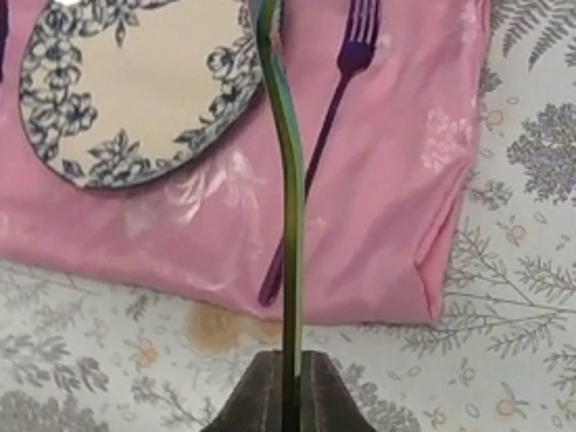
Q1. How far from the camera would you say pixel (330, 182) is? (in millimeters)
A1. About 506 millimeters from the camera.

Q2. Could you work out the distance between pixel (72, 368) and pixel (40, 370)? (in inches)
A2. approx 1.0 inches

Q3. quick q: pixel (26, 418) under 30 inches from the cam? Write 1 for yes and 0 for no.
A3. 1

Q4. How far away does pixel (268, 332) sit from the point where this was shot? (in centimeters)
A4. Maybe 49.4 centimeters.

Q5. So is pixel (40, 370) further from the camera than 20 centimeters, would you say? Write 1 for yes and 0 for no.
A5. 1

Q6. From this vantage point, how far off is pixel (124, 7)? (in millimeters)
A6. 622 millimeters.

